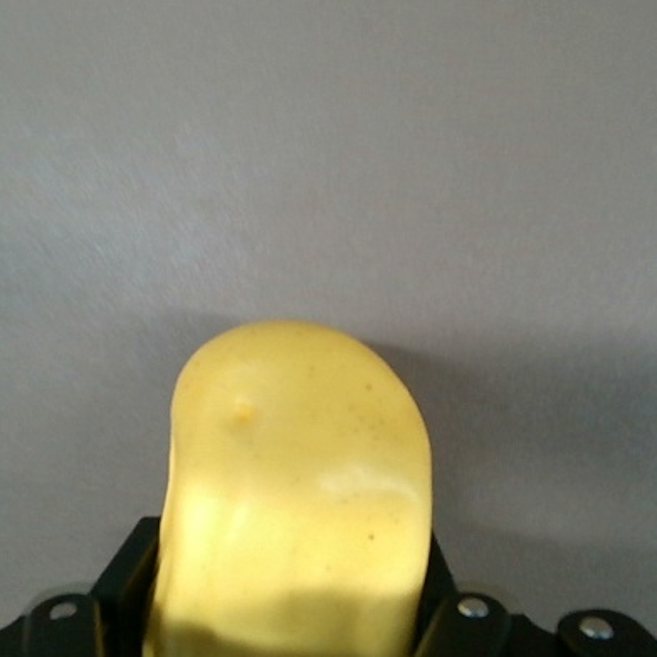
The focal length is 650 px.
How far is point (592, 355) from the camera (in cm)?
15.8
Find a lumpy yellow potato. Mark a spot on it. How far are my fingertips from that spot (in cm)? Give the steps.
Where the fingertips would meet: pixel (285, 577), depth ≈ 16.4 cm
Lumpy yellow potato: pixel (296, 518), depth ≈ 12.0 cm
Ahead = object depth − fingertip depth = 12.0 − 16.4 = -4.4 cm
Right of the fingertips ≈ 0.5 cm
Down from the fingertips ≈ -2.8 cm
Straight-line distance = √(ahead² + right² + down²) = √((-4.4)² + 0.5² + (-2.8)²) = 5.2 cm
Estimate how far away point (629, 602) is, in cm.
16.0
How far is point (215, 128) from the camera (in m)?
0.161
